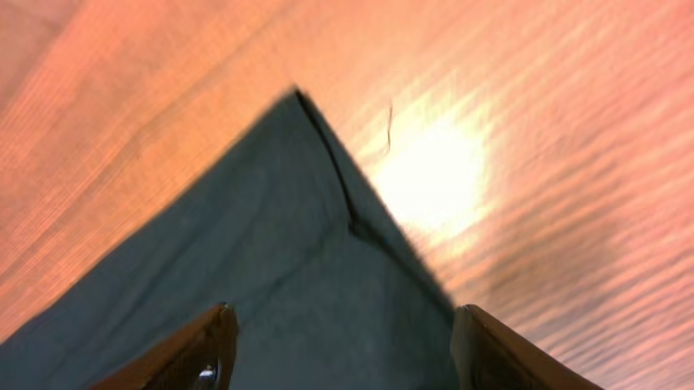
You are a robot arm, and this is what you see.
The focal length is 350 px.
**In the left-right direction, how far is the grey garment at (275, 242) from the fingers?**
Left by 2.0 inches.

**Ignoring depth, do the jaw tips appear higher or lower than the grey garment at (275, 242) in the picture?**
Lower.

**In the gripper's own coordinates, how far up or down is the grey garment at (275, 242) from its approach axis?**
Down by 2.7 inches.

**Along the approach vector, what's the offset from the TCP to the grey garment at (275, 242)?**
Roughly 5.8 inches.

